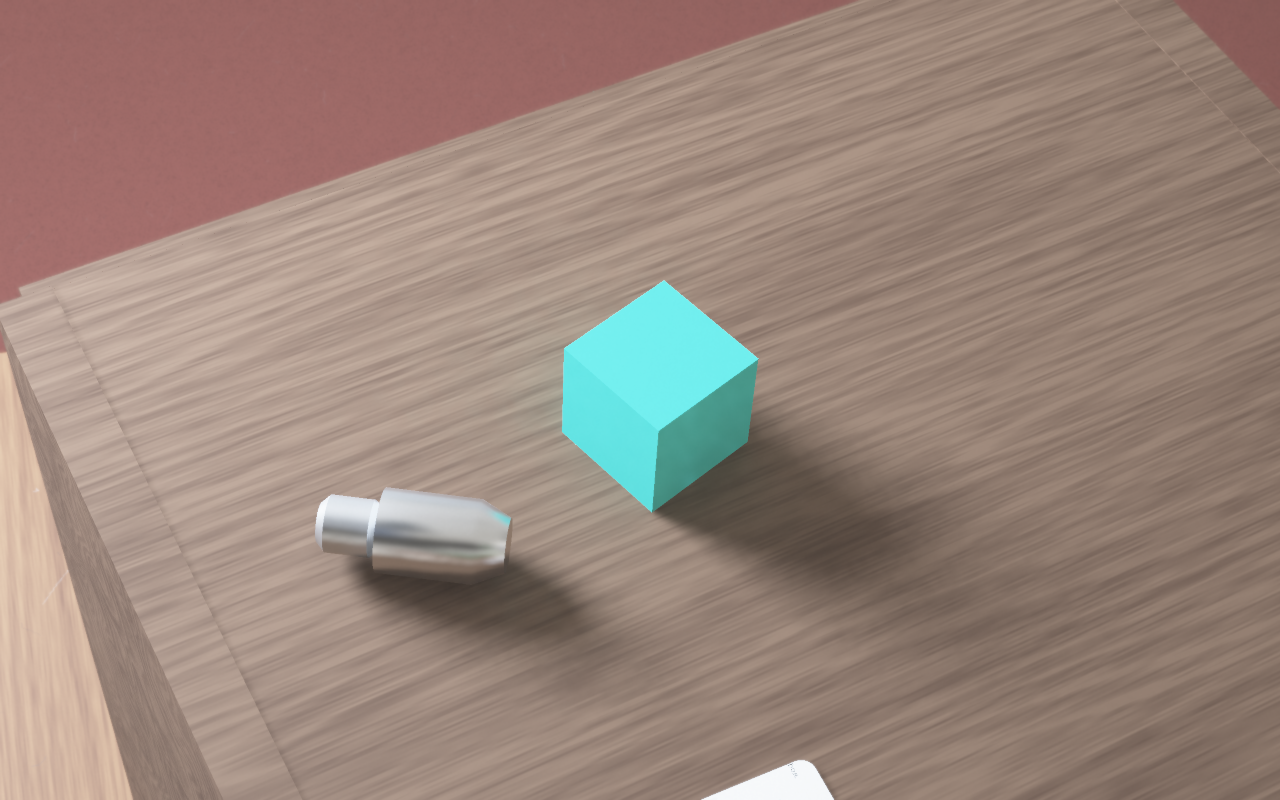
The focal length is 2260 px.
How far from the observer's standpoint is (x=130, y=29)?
192.7 centimetres

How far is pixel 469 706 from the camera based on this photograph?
49.0 centimetres

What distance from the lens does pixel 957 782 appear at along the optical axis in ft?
1.587

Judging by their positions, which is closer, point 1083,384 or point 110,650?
point 1083,384

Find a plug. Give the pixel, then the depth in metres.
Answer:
[418, 534], 0.496 metres

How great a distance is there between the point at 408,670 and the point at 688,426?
8.3 cm

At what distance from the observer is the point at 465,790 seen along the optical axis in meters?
0.478

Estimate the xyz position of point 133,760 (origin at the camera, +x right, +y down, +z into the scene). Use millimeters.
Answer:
(-153, 109, 682)

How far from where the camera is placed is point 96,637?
25.16 inches

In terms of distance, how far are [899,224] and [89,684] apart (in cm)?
35.8

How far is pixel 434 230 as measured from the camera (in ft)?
1.890

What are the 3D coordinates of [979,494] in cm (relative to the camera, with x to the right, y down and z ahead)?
(8.0, 2.2, 53.1)

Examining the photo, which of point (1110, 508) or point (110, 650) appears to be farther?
point (110, 650)

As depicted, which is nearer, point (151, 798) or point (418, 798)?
point (418, 798)

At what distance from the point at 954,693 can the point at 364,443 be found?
0.490 feet

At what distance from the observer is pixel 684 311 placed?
0.521 metres

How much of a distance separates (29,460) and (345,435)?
0.346m

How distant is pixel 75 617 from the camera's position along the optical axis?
0.801 m
